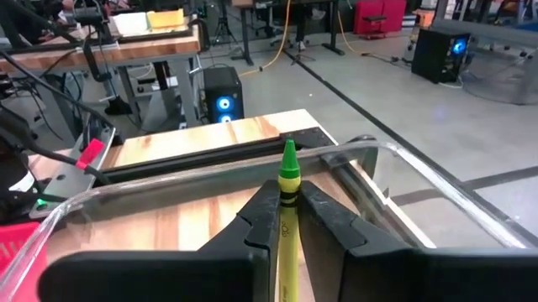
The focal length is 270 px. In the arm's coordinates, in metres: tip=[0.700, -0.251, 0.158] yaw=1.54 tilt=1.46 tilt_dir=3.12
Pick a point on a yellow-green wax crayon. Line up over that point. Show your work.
Yellow-green wax crayon: at (287, 189)
Where the gripper would land: (293, 195)
Error right in the image: about -0.003 m
Error up in the image: about -0.005 m (measured in the arm's xy plane; from this camera angle, the point appears above the landing spot)
Image right, in the arm's axes = (cos(yaw), sin(yaw)) = (cos(1.54), sin(1.54)) = (0.031, 1.000)
Image up, in the arm's axes = (-sin(yaw), cos(yaw)) = (-1.000, 0.031)
Move = error right * image right + error up * image up = -0.003 * (0.031, 1.000) + (-0.005) * (-1.000, 0.031) = (0.005, -0.003) m
New position = tip + move = (0.700, -0.251) + (0.005, -0.003) = (0.705, -0.254) m
Distance to move = sqrt(0.005^2 + (-0.003)^2) = 0.006 m
Lined up before moving (within 0.02 m)? 0.006 < 0.02, so yes
